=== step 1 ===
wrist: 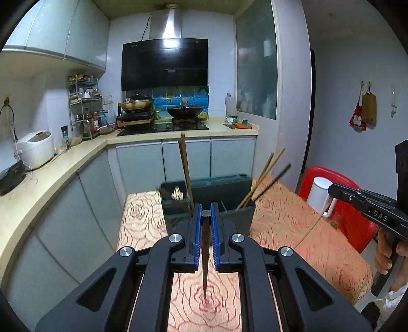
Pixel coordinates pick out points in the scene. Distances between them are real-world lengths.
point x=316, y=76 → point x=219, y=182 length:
250.5 cm
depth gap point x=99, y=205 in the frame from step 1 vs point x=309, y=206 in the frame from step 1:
35.6 cm
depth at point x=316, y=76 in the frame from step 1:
157.5 cm
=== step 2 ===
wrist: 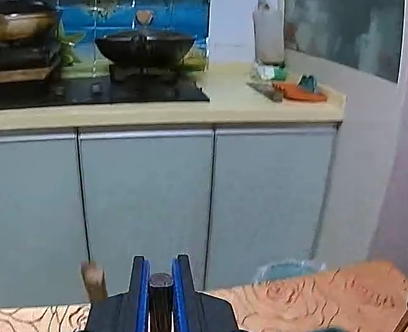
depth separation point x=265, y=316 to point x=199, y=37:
100.4 cm
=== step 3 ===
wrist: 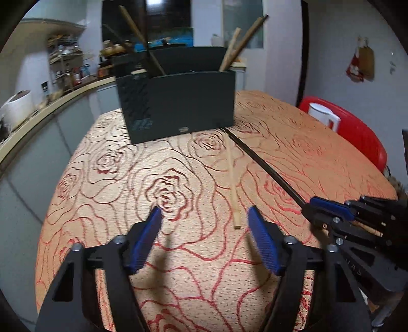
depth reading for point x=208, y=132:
29.4 cm
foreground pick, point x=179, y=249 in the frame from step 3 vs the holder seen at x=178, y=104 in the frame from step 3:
Point x=179, y=249 in the frame from step 3
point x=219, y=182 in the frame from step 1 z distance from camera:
34.8 cm
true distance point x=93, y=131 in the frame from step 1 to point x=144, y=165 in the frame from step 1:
59.2 cm
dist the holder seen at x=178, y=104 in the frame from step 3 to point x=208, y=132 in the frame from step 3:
7.9 cm
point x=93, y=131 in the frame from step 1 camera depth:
110.9 cm
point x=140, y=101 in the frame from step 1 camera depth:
111.9 cm
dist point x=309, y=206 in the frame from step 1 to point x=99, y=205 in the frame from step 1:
114.6 cm
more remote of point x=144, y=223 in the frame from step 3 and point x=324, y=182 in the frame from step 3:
Point x=324, y=182 in the frame from step 3
